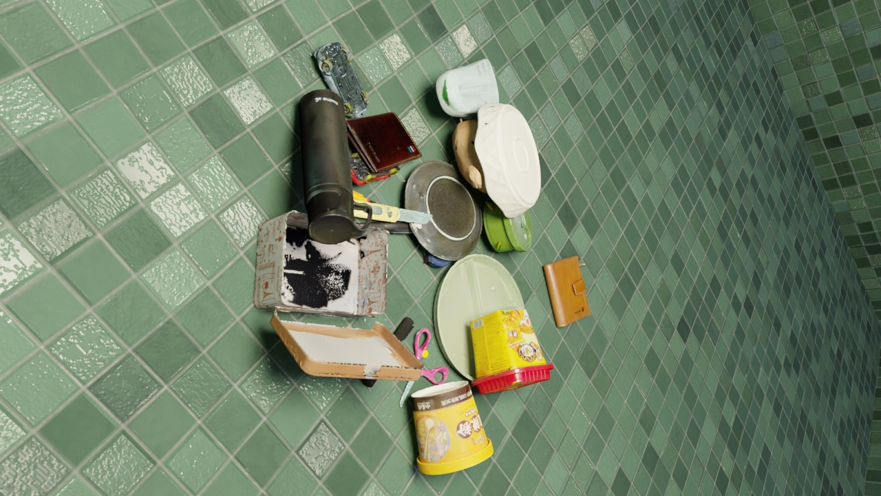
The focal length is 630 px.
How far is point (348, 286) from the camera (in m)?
0.791
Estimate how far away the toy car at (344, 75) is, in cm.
99.6
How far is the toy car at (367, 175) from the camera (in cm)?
100.8
